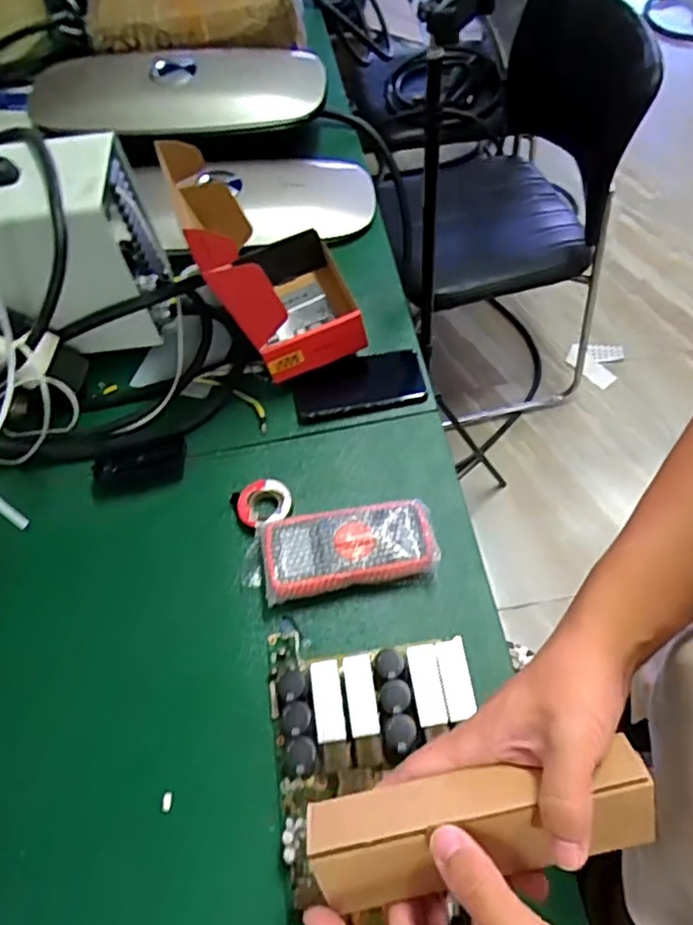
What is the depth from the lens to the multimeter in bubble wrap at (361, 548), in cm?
69.8
